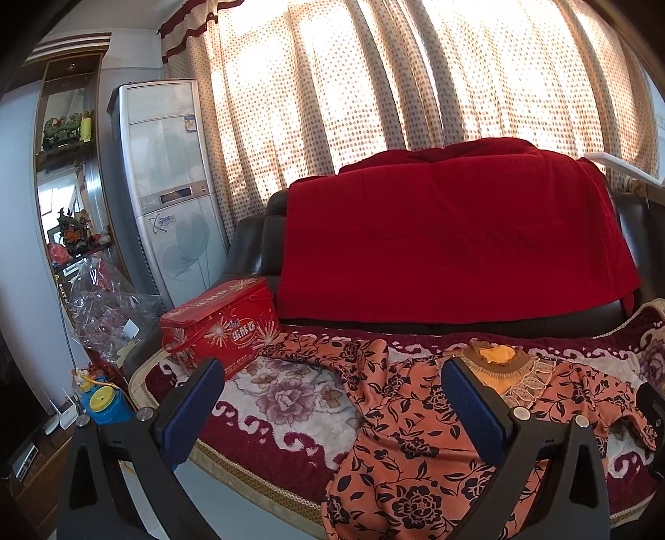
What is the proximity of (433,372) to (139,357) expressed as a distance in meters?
0.915

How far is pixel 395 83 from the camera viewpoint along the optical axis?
73.8cm

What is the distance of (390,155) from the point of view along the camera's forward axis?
874 millimetres

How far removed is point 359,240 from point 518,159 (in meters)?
0.594

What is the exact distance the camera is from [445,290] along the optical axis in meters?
0.646

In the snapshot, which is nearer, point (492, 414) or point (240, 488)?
point (492, 414)

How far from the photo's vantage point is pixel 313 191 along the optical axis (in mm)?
938

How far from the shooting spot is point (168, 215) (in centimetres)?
107.8

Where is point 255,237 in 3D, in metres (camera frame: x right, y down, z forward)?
(-0.357, -0.223, 1.145)

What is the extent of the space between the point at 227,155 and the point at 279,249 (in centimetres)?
70.2

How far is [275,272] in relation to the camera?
1.023m

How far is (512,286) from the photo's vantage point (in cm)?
54.2

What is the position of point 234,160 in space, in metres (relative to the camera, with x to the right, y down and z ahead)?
(-0.533, -0.681, 1.206)

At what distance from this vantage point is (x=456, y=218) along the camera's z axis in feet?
2.153

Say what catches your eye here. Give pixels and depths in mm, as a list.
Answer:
- floor-standing air conditioner (165, 187): 1037 mm
- dark leather sofa (254, 245): 1139 mm
- red blanket (452, 232): 664 mm
- floral plush cover (290, 398): 477 mm

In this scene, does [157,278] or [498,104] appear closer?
[498,104]

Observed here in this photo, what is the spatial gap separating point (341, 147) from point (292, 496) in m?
1.170

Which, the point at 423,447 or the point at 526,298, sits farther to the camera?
the point at 526,298
